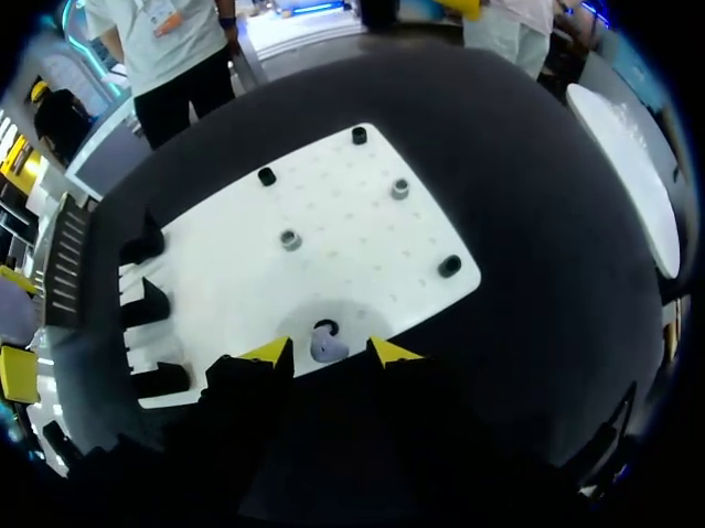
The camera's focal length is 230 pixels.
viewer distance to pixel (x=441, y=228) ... 14cm
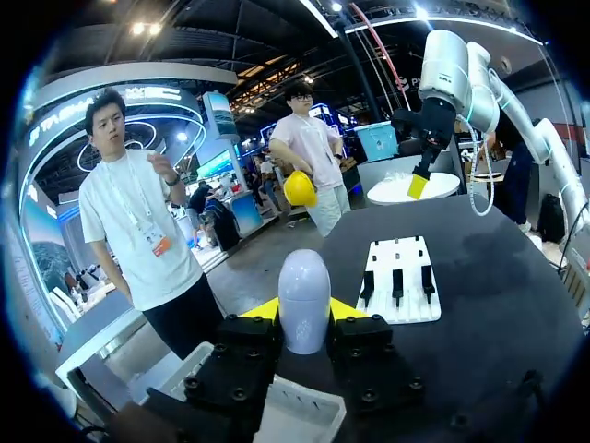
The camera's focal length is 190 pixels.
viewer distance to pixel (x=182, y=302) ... 58cm
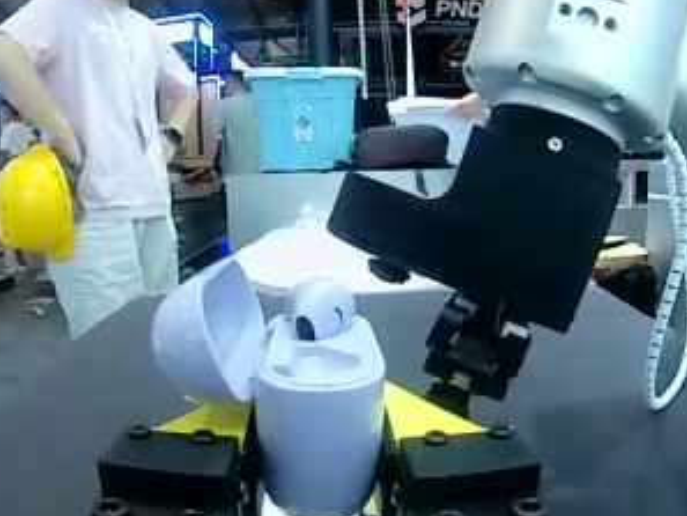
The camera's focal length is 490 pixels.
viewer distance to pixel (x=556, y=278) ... 17cm
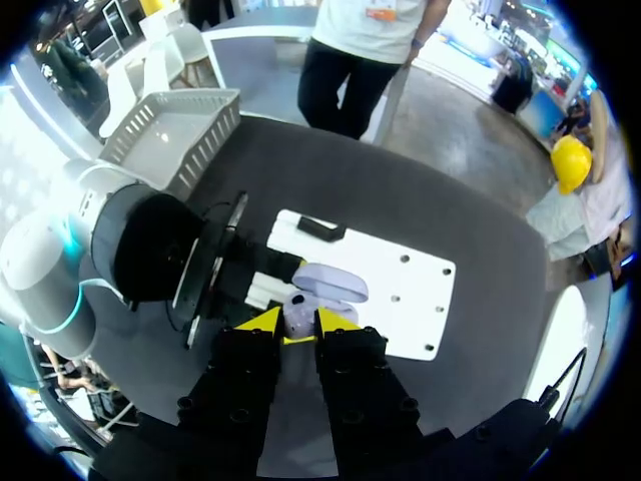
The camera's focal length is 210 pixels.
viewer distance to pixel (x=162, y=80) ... 77cm
